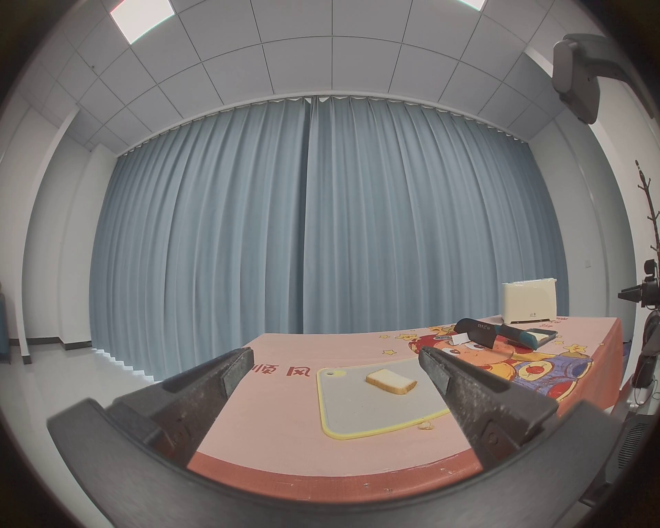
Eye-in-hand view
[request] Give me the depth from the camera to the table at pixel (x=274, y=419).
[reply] Roughly 0.19 m.
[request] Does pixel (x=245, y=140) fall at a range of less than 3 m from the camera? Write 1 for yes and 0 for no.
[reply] 1
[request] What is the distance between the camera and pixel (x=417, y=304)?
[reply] The depth is 1.17 m.
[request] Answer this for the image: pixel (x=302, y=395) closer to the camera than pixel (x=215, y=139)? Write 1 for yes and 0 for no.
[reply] 1
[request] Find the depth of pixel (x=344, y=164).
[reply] 1.33 m or so.
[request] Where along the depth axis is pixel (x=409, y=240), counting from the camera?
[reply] 1.23 m or so.
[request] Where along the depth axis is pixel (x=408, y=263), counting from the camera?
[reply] About 1.21 m from the camera.
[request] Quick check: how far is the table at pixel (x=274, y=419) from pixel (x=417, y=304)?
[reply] Just about 1.20 m.
